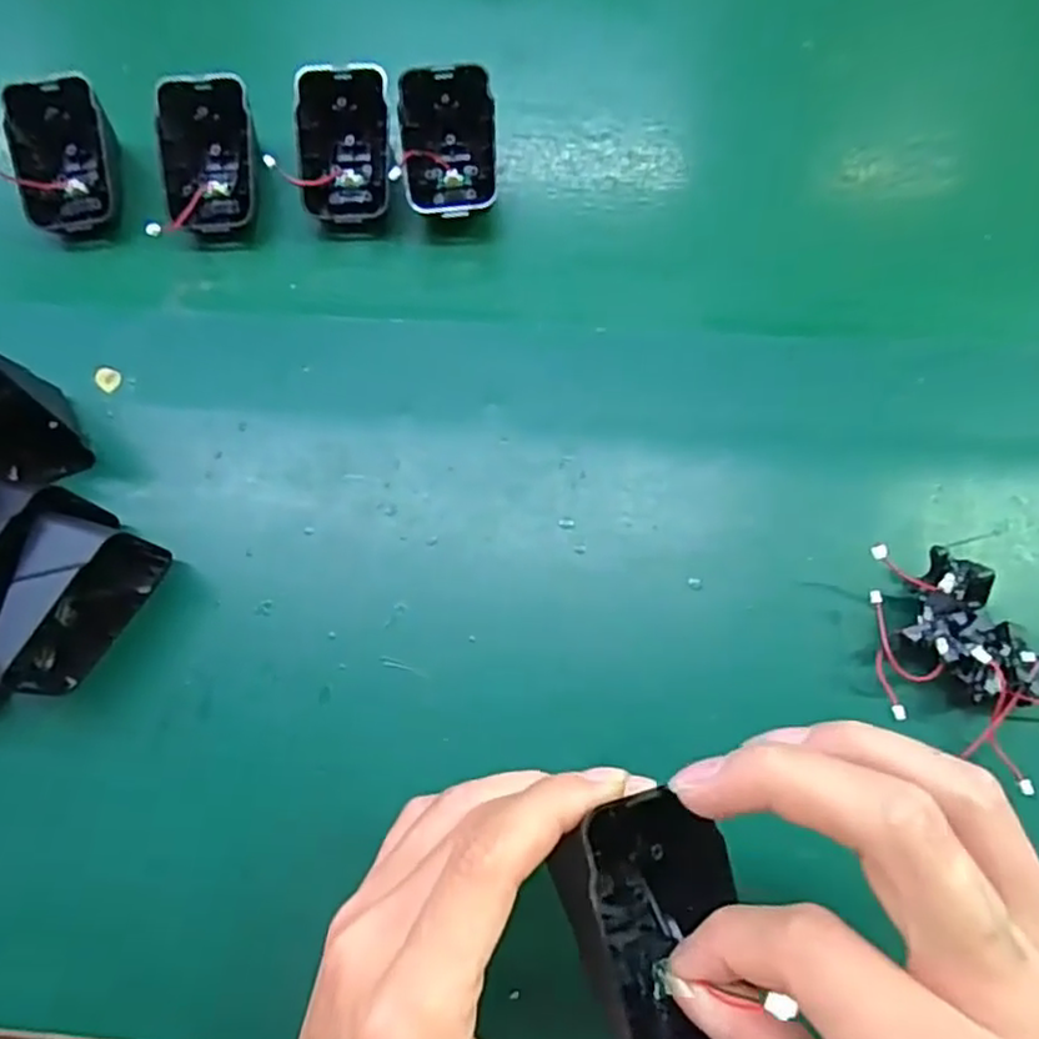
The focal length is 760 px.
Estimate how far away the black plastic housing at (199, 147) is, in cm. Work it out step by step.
Edge pixels: (197, 76), (220, 242)
Real span ≈ 8.0 cm
Span in the image = √((220 − 197)² + (242 − 76)²) = 168 px
Depth = focal length × real span ÷ span in the image = 760 × 8.0 ÷ 168 = 36.2 cm
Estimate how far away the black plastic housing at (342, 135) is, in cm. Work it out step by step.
Edge pixels: (338, 66), (347, 226)
Real span ≈ 7.7 cm
Span in the image = √((347 − 338)² + (226 − 66)²) = 160 px
Depth = focal length × real span ÷ span in the image = 760 × 7.7 ÷ 160 = 36.6 cm
